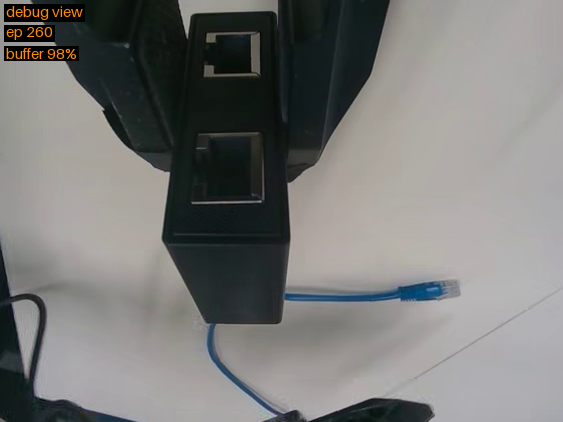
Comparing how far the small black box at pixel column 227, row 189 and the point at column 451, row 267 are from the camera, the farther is the point at column 451, row 267.
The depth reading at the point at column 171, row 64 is 7.0 centimetres.
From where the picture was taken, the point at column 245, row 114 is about 7.1 centimetres away.
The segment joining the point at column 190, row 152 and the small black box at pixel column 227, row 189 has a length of 0.9 centimetres.
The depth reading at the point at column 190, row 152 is 6.8 centimetres.
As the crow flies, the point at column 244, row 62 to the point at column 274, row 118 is 1.5 centimetres.
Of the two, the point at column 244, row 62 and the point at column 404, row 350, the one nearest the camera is the point at column 244, row 62.
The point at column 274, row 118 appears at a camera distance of 7.1 centimetres.
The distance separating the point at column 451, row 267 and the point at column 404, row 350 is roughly 10.4 centimetres.
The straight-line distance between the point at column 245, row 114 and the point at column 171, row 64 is 1.6 centimetres.
